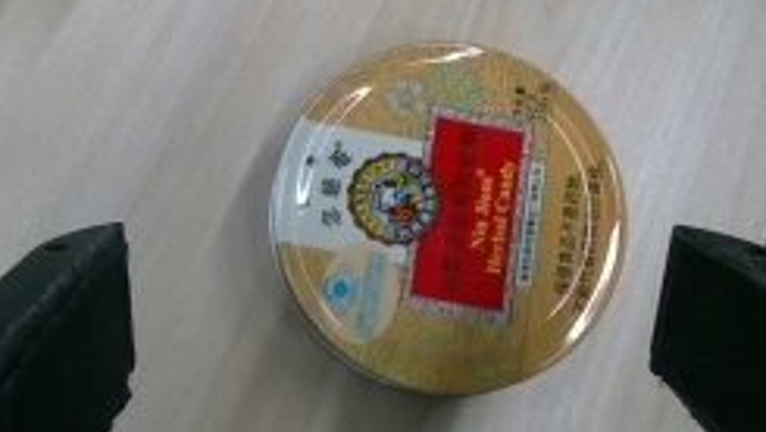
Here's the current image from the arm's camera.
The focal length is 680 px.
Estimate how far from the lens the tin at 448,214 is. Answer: 13.2 cm
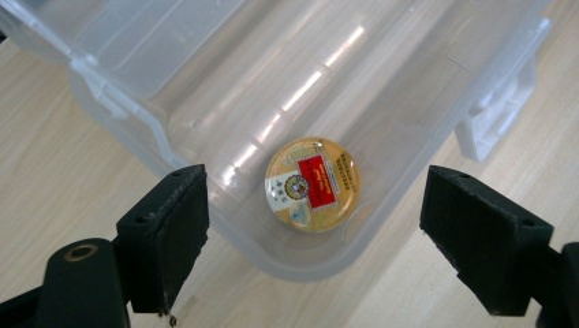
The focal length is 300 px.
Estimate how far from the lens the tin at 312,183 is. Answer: 21.5 cm
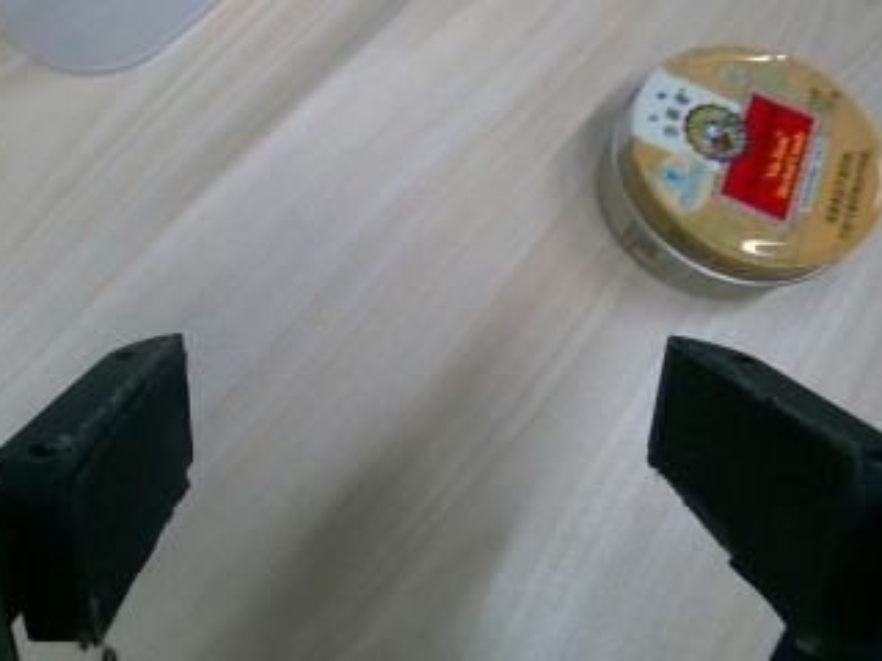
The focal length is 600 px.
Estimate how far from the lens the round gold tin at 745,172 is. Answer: 15.6 cm
